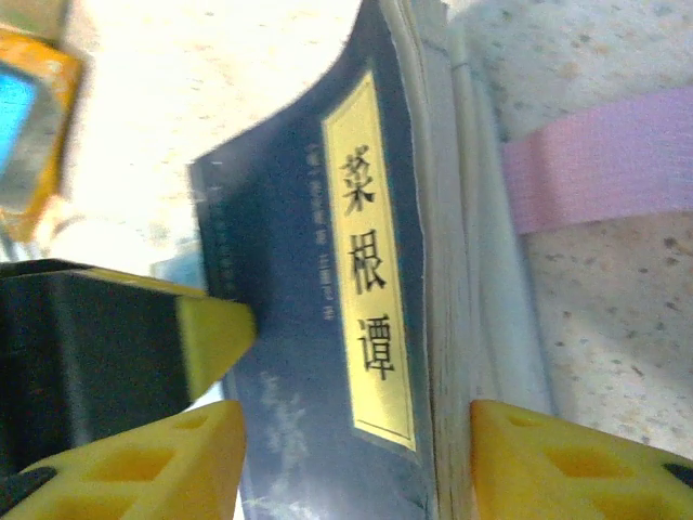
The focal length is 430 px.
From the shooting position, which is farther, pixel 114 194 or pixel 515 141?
pixel 114 194

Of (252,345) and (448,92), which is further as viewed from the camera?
(252,345)

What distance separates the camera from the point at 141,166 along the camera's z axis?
23.7cm

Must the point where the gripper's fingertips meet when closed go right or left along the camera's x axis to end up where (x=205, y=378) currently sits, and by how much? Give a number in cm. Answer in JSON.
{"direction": "left", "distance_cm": 4.8}

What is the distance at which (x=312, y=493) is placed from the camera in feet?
0.478

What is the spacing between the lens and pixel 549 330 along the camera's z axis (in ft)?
0.393

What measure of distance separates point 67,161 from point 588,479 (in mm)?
342

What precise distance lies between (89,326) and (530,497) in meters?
0.118

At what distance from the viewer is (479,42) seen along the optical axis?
0.124 meters

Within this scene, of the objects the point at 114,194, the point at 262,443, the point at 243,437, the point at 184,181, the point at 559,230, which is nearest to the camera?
the point at 243,437

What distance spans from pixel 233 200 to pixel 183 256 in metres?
0.067

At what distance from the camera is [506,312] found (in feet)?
0.394

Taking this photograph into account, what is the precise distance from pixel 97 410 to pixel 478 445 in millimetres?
105

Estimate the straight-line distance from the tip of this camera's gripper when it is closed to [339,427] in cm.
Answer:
4.3

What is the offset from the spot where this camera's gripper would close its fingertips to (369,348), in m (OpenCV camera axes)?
(0.005, -0.012, 0.023)

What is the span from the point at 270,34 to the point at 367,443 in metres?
0.160

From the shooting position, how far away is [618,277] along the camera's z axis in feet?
0.357

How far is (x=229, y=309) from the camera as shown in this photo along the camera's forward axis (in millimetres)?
151

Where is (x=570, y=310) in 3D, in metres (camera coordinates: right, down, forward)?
(0.061, 0.013, 0.116)

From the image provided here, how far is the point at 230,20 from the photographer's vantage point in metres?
0.186

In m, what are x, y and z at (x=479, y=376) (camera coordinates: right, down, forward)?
(0.038, 0.033, 0.123)

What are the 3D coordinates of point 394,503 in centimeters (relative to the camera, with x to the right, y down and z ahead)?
(1.3, 6.6, 11.7)

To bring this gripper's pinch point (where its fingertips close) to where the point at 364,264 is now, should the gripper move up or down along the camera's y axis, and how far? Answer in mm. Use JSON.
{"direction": "up", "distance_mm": 34}

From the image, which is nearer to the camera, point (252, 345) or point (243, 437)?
point (243, 437)

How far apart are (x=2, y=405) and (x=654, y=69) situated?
188mm

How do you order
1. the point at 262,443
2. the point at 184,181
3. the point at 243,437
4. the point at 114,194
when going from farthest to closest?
the point at 114,194
the point at 184,181
the point at 262,443
the point at 243,437

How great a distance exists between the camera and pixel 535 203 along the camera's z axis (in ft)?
0.378
